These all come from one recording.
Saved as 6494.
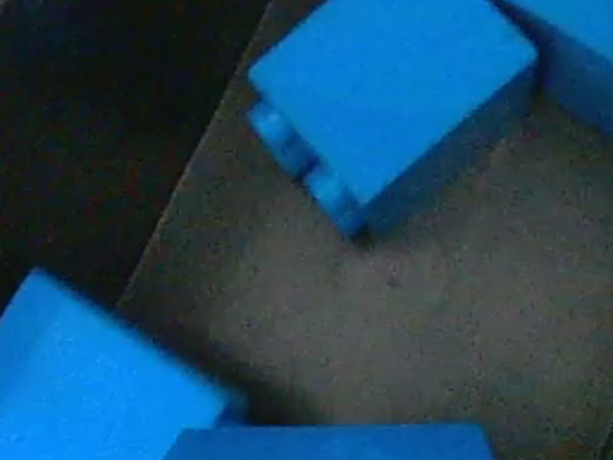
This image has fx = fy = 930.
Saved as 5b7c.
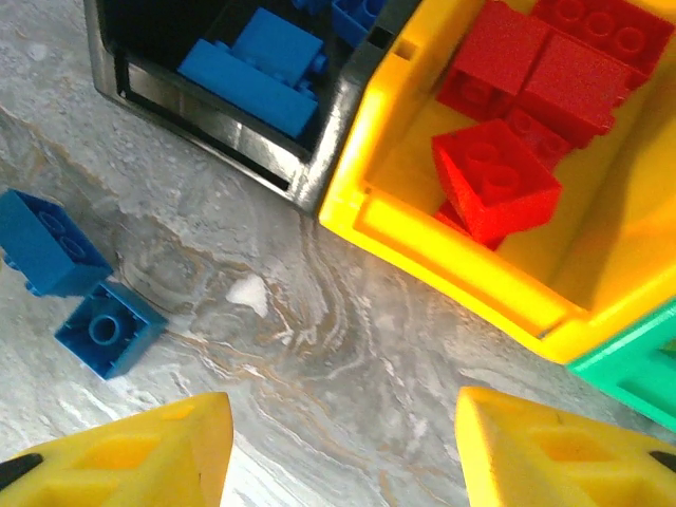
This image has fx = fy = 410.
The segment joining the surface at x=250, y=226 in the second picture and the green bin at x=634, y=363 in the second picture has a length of 17 cm.
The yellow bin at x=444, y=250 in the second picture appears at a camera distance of 16 cm.
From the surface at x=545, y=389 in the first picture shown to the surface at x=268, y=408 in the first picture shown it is 5 cm.
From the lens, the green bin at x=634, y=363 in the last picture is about 15 cm away.
